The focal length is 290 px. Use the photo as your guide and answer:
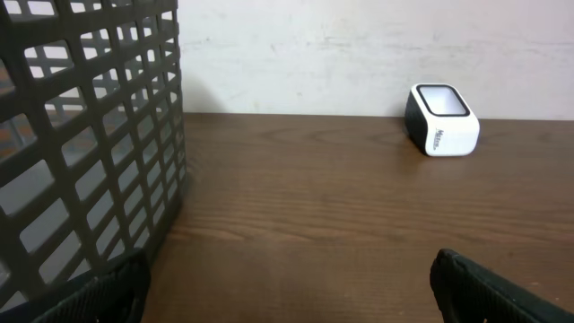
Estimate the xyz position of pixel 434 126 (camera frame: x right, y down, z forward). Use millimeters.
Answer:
(231, -56, 459)

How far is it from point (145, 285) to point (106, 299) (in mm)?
21

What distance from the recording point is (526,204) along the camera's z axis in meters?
0.383

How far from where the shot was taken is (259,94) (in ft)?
1.899

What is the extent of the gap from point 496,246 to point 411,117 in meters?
0.267

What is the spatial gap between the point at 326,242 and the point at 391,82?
1.263 ft

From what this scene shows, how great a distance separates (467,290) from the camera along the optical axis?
3.01 inches

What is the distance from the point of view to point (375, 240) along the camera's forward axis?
0.325 metres

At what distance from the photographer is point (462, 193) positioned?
1.307 feet

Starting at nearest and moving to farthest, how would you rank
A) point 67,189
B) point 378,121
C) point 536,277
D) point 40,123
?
point 40,123 < point 67,189 < point 536,277 < point 378,121

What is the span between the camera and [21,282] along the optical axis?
0.127 m

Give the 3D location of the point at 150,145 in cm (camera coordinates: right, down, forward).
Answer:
(-11.8, -1.4, 24.8)

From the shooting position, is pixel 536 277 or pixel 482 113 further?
pixel 482 113

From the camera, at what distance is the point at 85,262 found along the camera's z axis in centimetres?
17.3

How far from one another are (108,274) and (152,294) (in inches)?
8.77

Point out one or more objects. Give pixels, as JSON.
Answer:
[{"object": "large grey mesh basket", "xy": [85, 153]}]

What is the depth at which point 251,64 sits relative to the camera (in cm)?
54.8

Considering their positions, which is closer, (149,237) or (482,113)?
(149,237)
